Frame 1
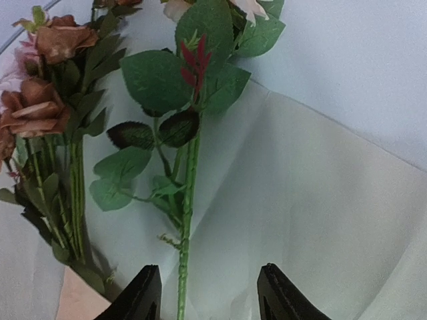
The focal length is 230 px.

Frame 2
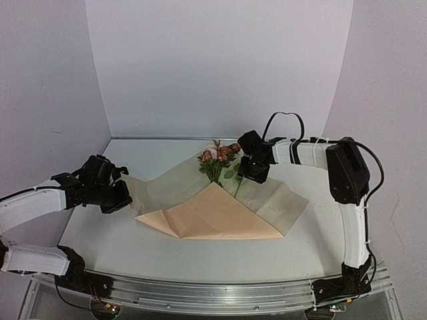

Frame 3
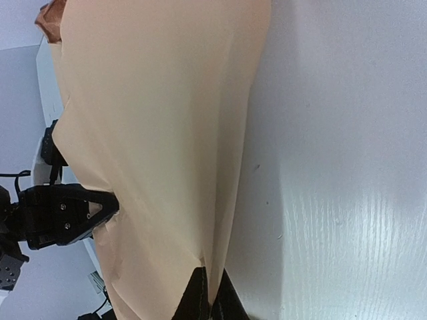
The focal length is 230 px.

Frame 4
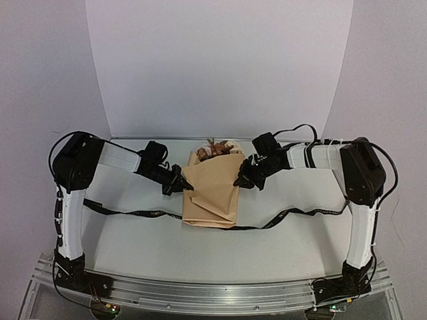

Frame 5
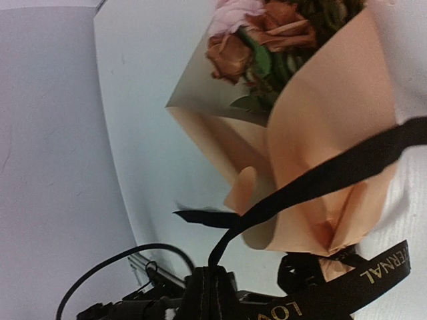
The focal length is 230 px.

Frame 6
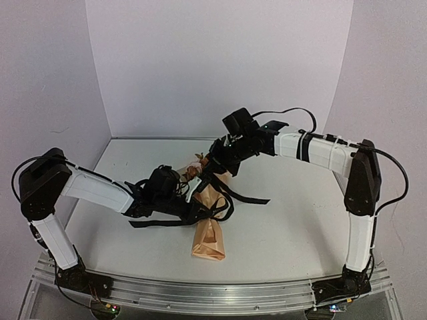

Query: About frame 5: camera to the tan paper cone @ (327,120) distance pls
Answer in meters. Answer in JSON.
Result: {"value_m": 0.13}
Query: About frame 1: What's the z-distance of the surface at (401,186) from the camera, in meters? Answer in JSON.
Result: {"value_m": 0.12}
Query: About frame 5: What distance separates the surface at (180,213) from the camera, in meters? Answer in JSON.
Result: {"value_m": 0.42}
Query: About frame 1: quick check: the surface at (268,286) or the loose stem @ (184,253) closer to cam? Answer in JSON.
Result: {"value": "surface at (268,286)"}
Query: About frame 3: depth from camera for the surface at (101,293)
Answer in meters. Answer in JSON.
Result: {"value_m": 0.65}
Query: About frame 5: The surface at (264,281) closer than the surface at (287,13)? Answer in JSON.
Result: {"value": false}
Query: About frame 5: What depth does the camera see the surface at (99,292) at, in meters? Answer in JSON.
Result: {"value_m": 0.56}
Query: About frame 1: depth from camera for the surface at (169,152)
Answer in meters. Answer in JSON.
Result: {"value_m": 0.16}
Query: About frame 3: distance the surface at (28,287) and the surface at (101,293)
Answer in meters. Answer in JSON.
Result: {"value_m": 0.26}
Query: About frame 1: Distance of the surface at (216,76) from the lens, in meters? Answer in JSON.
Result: {"value_m": 0.13}
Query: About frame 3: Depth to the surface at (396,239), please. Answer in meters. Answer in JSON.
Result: {"value_m": 0.09}
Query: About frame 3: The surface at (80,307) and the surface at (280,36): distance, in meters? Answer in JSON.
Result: {"value_m": 0.87}
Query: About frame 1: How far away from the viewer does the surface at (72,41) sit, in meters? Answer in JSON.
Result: {"value_m": 0.15}
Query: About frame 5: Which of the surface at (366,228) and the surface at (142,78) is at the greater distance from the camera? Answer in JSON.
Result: {"value": "surface at (142,78)"}
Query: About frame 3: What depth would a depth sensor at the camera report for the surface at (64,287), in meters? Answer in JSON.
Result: {"value_m": 0.55}
